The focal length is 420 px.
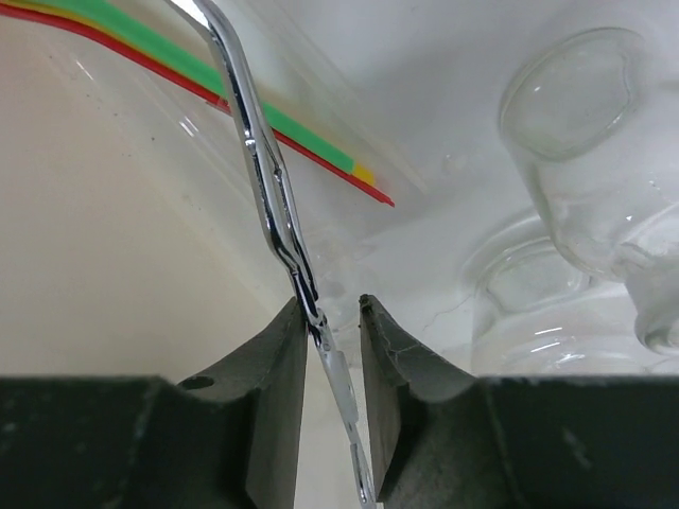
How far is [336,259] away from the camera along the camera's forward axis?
0.181 metres

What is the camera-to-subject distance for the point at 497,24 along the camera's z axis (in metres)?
0.112

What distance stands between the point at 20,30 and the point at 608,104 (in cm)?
17.2

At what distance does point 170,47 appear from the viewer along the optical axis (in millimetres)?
107

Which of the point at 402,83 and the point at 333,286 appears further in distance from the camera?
the point at 333,286

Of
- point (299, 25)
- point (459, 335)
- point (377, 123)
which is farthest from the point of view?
point (459, 335)

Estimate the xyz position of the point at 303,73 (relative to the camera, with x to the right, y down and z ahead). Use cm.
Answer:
(-1.0, -5.3, 12.0)

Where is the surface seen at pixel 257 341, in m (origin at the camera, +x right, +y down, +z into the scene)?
(-0.020, 0.021, 0.099)

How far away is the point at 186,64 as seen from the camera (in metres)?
0.110

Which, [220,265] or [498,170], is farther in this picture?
[220,265]

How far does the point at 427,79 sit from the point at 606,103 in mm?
61

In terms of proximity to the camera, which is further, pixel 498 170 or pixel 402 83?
pixel 498 170

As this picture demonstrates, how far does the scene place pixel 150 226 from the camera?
160mm

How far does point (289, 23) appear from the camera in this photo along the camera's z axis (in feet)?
0.358

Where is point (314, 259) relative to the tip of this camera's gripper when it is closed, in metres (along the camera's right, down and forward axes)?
(-0.009, -0.015, 0.030)

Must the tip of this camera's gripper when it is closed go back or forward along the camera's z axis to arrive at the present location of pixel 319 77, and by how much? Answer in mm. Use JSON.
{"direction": "back", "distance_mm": 29}

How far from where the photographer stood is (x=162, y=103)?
124 millimetres

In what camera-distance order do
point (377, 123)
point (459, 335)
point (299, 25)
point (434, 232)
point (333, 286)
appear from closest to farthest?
point (299, 25)
point (377, 123)
point (434, 232)
point (333, 286)
point (459, 335)

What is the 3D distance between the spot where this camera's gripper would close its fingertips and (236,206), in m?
0.052

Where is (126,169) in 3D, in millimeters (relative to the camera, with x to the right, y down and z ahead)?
(-72, -30, 140)

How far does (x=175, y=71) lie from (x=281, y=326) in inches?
2.94

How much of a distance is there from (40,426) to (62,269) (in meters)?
0.173

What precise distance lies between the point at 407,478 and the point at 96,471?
5.1 cm

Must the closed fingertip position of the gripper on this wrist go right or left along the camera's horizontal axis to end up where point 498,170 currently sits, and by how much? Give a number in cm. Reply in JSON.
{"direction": "right", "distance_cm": 5.9}

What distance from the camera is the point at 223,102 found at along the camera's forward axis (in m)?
0.122

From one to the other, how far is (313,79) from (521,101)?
0.066 m

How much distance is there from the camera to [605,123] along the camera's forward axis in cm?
13.8
